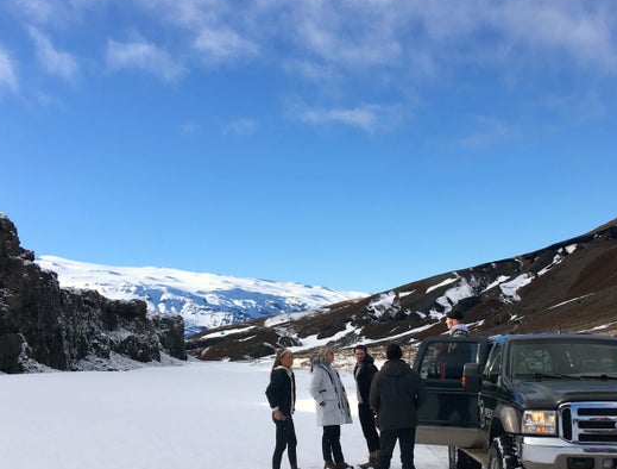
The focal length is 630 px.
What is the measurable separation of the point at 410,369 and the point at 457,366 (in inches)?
89.7

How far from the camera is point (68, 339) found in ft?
219

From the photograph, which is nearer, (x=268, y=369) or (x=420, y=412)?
(x=420, y=412)

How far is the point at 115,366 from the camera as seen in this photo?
74.2 metres

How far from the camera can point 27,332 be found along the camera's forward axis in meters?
57.5

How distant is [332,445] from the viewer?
11.6 metres

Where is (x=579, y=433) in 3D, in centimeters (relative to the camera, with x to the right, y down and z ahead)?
(309, 227, 688)

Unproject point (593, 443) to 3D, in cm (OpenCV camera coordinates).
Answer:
(323, 236, 682)

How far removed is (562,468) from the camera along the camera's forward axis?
22.2 ft

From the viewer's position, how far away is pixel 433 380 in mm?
10301

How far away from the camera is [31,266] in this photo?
195ft

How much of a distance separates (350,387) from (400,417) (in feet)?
101

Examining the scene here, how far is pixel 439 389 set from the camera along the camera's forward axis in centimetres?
1016

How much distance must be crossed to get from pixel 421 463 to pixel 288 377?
426cm

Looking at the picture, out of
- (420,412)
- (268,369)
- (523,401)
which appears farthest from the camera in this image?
(268,369)

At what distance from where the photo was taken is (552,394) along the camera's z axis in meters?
7.21

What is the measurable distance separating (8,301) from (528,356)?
5338cm

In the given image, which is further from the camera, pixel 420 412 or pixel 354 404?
pixel 354 404

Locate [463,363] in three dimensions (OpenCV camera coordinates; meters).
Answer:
(2.86, 2.39, 11.38)

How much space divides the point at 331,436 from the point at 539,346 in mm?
4500

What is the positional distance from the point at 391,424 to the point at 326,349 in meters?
2.24

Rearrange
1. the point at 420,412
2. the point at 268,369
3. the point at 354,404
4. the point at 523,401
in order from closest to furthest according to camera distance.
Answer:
the point at 523,401 → the point at 420,412 → the point at 354,404 → the point at 268,369
